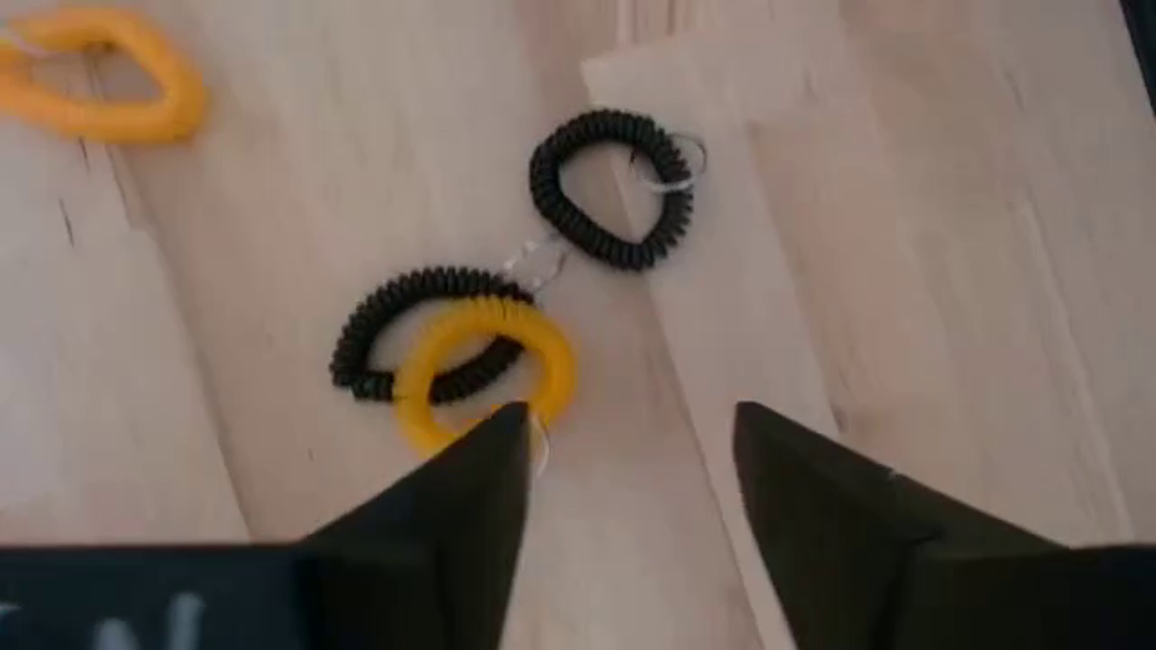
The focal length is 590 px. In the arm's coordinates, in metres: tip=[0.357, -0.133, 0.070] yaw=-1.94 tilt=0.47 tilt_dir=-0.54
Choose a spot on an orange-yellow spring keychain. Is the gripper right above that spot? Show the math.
Orange-yellow spring keychain: at (62, 29)
Where the gripper would land: (595, 417)
Gap right in the picture: about -0.158 m
Gap up in the picture: about 0.115 m
Picture right, in the arm's axes = (cos(yaw), sin(yaw)) = (cos(-1.94), sin(-1.94)) = (-0.361, -0.933)
Picture up, in the arm's axes = (-sin(yaw), cos(yaw)) = (0.933, -0.361)
Move = gap right * picture right + gap up * picture up = -0.158 * (-0.361, -0.933) + 0.115 * (0.933, -0.361) = (0.164, 0.106) m
Target = tip + move = (0.357, -0.133) + (0.164, 0.106) = (0.521, -0.027) m
Distance to move = sqrt(0.164^2 + 0.106^2) = 0.195 m
Lined up (within 0.02 m)? 0.195 >= 0.02, so no
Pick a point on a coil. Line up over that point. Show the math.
Coil: at (607, 125)
Where the gripper would land: (595, 417)
Gap right in the picture: about 0.004 m
Gap up in the picture: about 0.092 m
Picture right, in the arm's axes = (cos(yaw), sin(yaw)) = (cos(-1.94), sin(-1.94)) = (-0.361, -0.933)
Picture up, in the arm's axes = (-sin(yaw), cos(yaw)) = (0.933, -0.361)
Move = gap right * picture right + gap up * picture up = 0.004 * (-0.361, -0.933) + 0.092 * (0.933, -0.361) = (0.084, -0.037) m
Target = tip + move = (0.357, -0.133) + (0.084, -0.037) = (0.441, -0.170) m
Distance to move = sqrt(0.084^2 + (-0.037)^2) = 0.092 m
Lined up before the move (within 0.02 m)? 0.092 >= 0.02, so no
